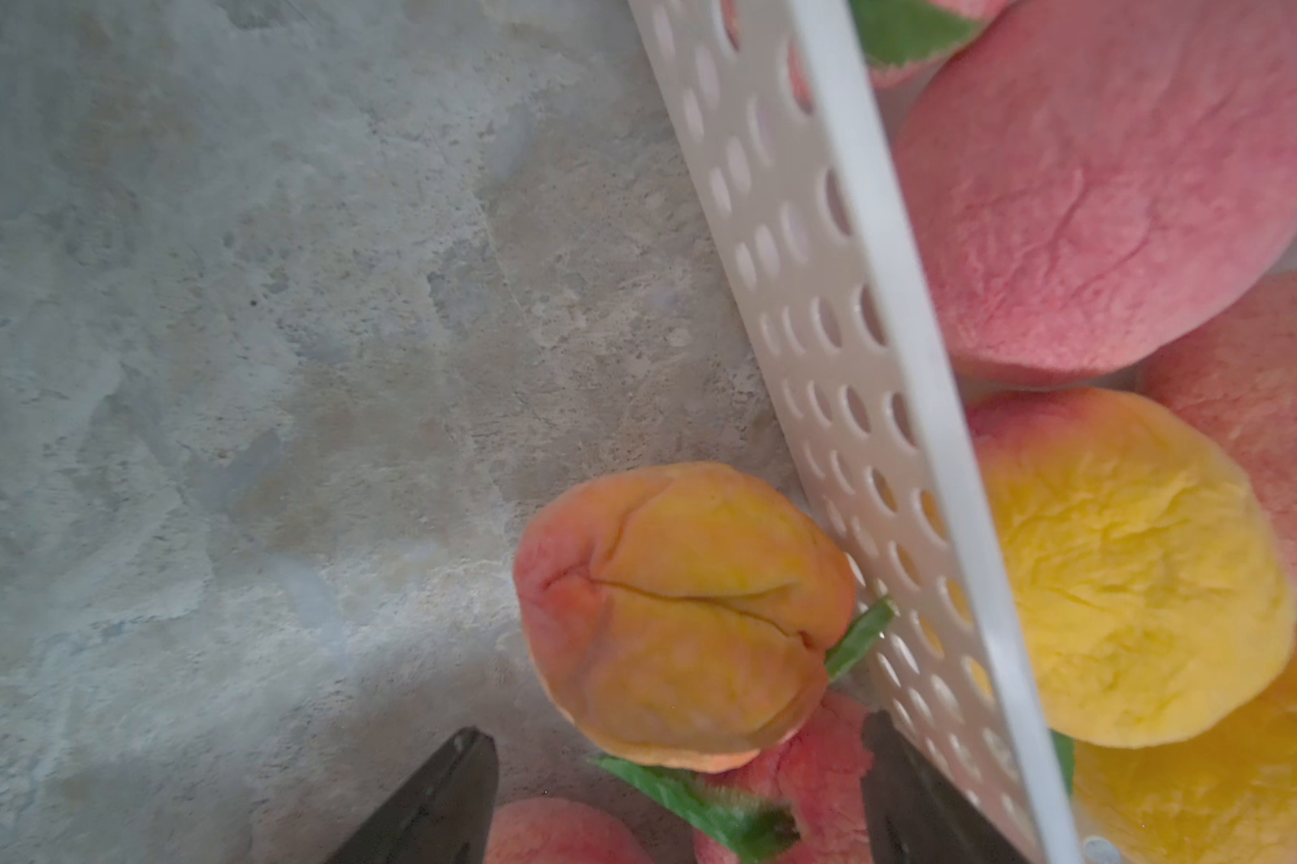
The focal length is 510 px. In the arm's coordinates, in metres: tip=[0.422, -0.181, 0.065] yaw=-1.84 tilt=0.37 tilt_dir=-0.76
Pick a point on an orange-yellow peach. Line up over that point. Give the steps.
Orange-yellow peach: pixel (684, 588)
Going straight down, the gripper lands at: (686, 741)
Gap right in the picture: about 0.001 m
Gap up in the picture: about 0.028 m
Picture right, in the arm's axes = (cos(yaw), sin(yaw)) = (cos(-1.84), sin(-1.84)) = (-0.266, -0.964)
Picture up, in the arm's axes = (-sin(yaw), cos(yaw)) = (0.964, -0.266)
Move = gap right * picture right + gap up * picture up = 0.001 * (-0.266, -0.964) + 0.028 * (0.964, -0.266) = (0.027, -0.008) m
Target = tip + move = (0.422, -0.181) + (0.027, -0.008) = (0.449, -0.189) m
Distance to move = sqrt(0.027^2 + (-0.008)^2) = 0.028 m
Already lined up (within 0.02 m)? 0.028 >= 0.02, so no
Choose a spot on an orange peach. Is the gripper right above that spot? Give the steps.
Orange peach: pixel (557, 846)
Going straight down, the gripper lands at: (686, 741)
Gap right in the picture: about -0.025 m
Gap up in the picture: about -0.036 m
Picture right, in the arm's axes = (cos(yaw), sin(yaw)) = (cos(-1.84), sin(-1.84)) = (-0.266, -0.964)
Picture up, in the arm's axes = (-sin(yaw), cos(yaw)) = (0.964, -0.266)
Move = gap right * picture right + gap up * picture up = -0.025 * (-0.266, -0.964) + (-0.036) * (0.964, -0.266) = (-0.028, 0.034) m
Target = tip + move = (0.422, -0.181) + (-0.028, 0.034) = (0.394, -0.147) m
Distance to move = sqrt((-0.028)^2 + 0.034^2) = 0.044 m
Lined up (within 0.02 m)? 0.044 >= 0.02, so no
